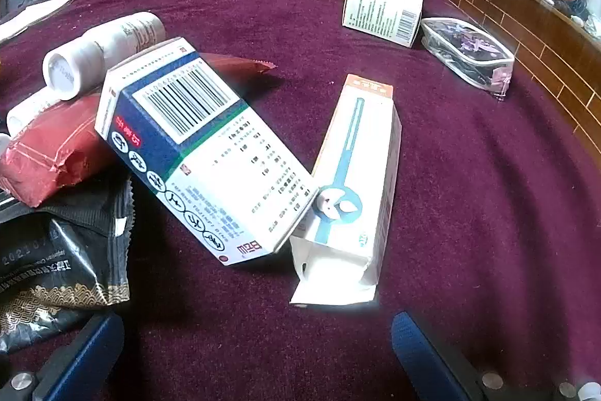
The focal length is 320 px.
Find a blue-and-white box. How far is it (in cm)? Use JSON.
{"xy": [195, 153], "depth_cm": 8.9}
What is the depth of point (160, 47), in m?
0.091
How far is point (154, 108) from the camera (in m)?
0.085
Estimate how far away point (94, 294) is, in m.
0.090
